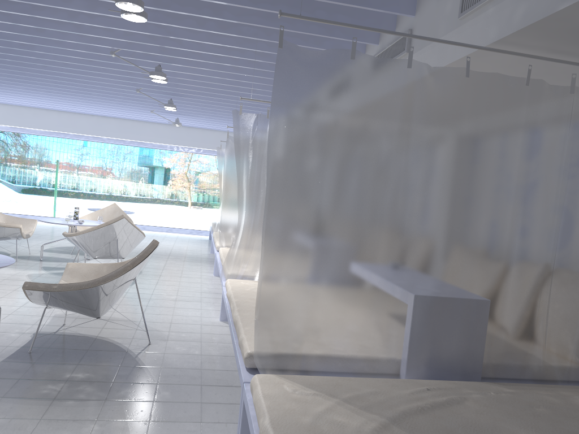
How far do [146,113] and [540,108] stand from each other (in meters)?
8.50

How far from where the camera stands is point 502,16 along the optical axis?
2.33m

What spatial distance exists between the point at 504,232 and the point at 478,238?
0.14 meters

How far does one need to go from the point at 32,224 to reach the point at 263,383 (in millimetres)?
5866

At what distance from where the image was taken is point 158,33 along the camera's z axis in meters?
4.42

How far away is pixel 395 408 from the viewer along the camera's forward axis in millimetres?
1893

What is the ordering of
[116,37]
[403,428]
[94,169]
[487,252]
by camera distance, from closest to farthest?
[403,428]
[487,252]
[116,37]
[94,169]

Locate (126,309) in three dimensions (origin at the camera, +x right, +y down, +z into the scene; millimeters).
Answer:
(-1451, 830, 4475)

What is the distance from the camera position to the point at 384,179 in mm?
2356

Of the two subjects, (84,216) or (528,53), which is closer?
(528,53)

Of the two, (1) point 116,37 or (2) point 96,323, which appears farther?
(1) point 116,37

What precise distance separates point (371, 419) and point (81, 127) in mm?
10709

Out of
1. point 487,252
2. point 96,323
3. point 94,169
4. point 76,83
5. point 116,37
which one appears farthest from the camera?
point 94,169

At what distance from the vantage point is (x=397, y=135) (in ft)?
7.69

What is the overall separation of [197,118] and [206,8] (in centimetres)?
630

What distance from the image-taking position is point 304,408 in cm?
184

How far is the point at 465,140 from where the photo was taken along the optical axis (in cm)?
241

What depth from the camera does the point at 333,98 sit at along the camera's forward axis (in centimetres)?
229

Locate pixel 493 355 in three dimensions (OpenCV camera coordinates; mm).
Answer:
(1039, 703, 2548)

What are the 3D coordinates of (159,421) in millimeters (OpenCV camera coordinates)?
(-639, 1007, 2471)

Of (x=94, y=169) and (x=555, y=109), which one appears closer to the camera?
(x=555, y=109)

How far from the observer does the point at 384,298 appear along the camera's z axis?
2407mm

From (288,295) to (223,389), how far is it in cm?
98
